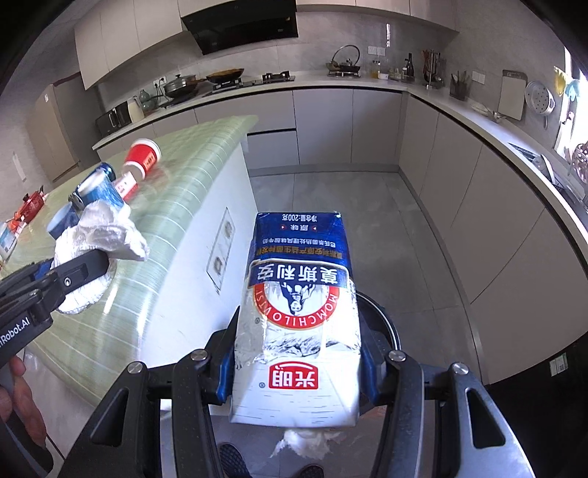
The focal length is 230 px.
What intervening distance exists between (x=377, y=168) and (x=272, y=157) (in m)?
0.90

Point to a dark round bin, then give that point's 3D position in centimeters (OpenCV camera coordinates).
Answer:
[382, 324], at (14.6, 11.7, 34.8)

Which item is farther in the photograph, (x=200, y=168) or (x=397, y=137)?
(x=397, y=137)

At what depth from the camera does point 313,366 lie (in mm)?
74

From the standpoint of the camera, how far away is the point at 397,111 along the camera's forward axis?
4.345ft

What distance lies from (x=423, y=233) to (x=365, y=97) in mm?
1048

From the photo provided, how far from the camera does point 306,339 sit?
78 mm

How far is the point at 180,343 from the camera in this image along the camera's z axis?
0.935 feet

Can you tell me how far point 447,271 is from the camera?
112.3 centimetres

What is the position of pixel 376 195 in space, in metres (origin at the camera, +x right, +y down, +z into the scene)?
(0.612, -0.446, 1.596)

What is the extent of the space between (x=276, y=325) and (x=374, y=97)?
1754 millimetres

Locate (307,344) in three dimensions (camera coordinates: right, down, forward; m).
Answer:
(0.004, 0.033, 0.077)

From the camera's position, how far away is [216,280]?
44.3cm

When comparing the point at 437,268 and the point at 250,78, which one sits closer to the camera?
the point at 437,268

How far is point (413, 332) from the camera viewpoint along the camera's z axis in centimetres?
94.0

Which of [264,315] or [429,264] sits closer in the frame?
[264,315]

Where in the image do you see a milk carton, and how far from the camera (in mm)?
(298, 313), 83 mm

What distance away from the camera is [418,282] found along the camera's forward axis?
110.9 centimetres

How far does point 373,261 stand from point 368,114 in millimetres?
1094
